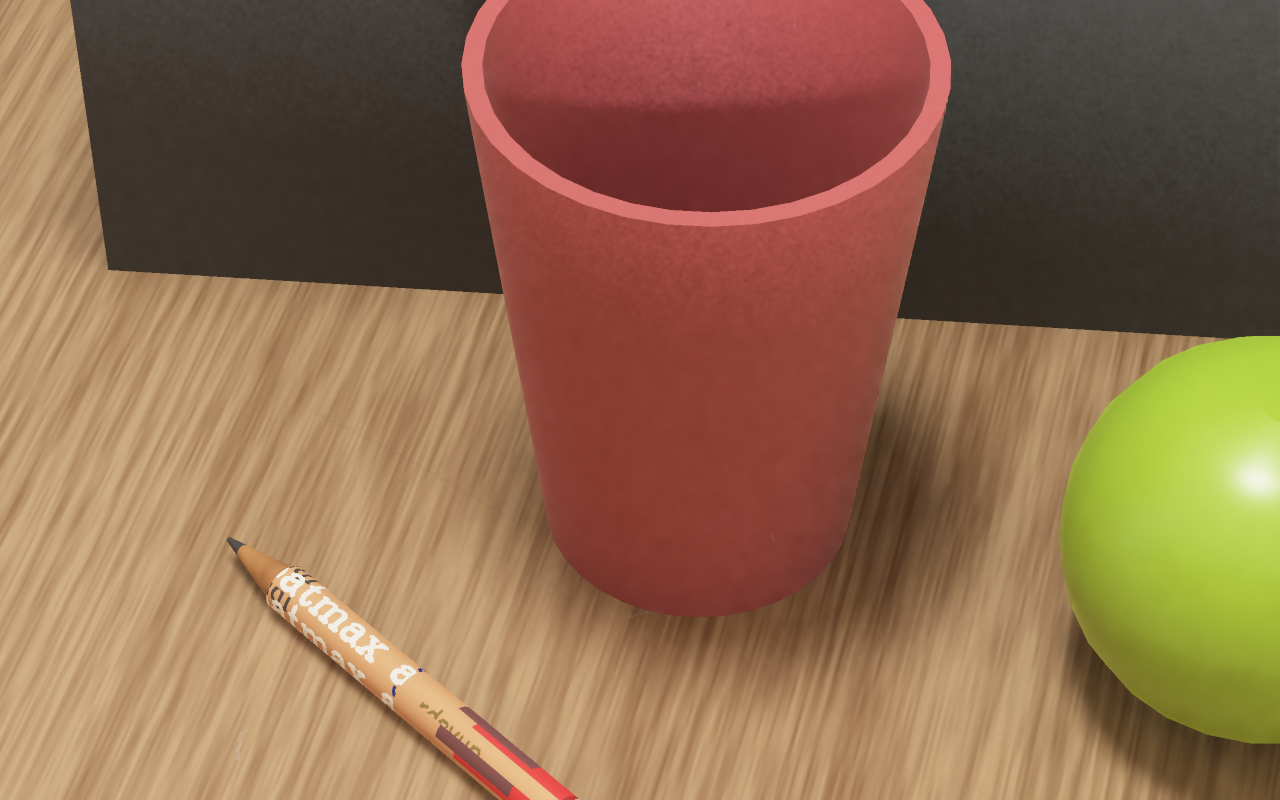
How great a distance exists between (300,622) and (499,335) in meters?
0.076

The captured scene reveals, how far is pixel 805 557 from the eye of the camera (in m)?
0.559

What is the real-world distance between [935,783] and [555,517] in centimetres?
7.5

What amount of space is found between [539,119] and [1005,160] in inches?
3.39

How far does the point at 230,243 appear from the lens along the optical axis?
24.08 inches

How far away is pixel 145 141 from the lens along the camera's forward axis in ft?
1.958

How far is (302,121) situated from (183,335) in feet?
0.147

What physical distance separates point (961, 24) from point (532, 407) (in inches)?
3.65

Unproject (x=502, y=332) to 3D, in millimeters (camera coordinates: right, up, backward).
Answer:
(-24, 12, -608)

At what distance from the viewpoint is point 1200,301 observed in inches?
23.68

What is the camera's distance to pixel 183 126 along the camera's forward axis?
0.594m

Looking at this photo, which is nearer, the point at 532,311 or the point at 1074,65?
the point at 532,311

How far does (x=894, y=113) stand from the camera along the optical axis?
53.3 centimetres

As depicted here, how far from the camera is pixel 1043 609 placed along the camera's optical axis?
563 mm

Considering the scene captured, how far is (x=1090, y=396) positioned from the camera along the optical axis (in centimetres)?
59.7

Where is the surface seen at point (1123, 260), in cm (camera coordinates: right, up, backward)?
(8.1, 2.3, -59.6)

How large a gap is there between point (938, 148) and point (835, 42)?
0.158ft

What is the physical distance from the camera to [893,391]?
59.8 cm

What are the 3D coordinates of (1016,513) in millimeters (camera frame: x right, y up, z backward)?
(61, -18, -578)
